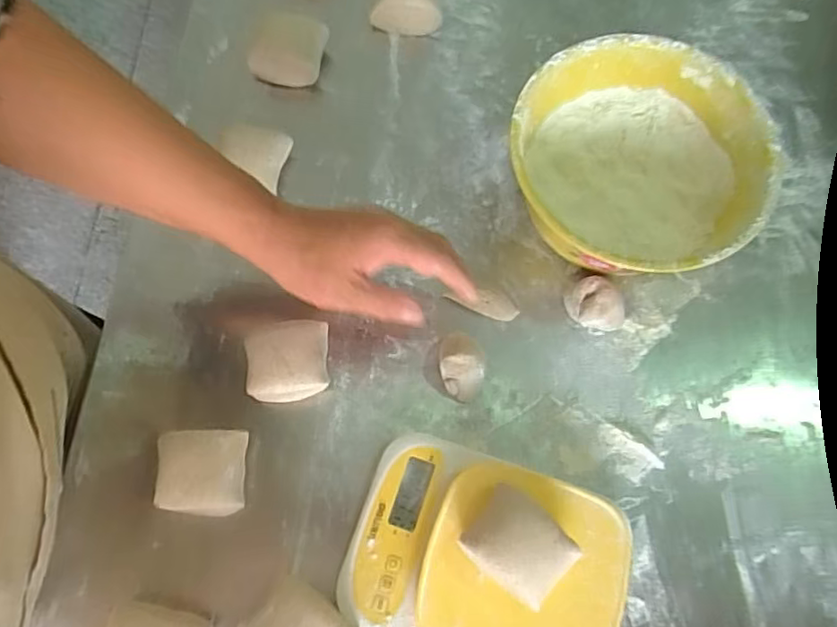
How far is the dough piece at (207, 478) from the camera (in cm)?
47.2
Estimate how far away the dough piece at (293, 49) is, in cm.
59.1
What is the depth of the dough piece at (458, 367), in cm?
50.3
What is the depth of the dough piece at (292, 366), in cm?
49.7
